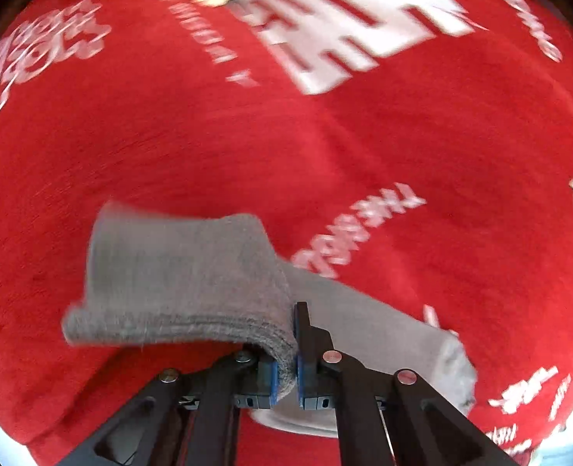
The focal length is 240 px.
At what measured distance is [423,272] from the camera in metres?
0.289

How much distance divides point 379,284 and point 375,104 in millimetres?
227

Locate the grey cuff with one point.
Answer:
(186, 278)

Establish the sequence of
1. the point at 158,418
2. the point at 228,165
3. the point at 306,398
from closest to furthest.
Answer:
the point at 158,418 < the point at 306,398 < the point at 228,165

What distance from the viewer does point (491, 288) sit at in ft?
0.862

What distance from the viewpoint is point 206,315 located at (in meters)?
0.086

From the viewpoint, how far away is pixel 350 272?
8.87 inches

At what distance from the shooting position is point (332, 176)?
260mm

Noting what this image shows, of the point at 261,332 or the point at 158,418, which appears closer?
the point at 158,418

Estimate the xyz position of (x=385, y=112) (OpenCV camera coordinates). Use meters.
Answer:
(0.127, -0.159, 0.263)

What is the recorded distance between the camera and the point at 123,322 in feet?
0.266

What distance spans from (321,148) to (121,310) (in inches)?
9.80

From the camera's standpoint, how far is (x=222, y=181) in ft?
0.585

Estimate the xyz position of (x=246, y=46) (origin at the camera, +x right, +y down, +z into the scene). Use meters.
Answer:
(-0.052, -0.245, 0.239)

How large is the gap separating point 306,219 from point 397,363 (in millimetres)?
171

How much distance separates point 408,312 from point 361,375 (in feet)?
0.768

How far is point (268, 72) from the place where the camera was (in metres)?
0.243

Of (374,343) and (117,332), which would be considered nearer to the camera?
(117,332)
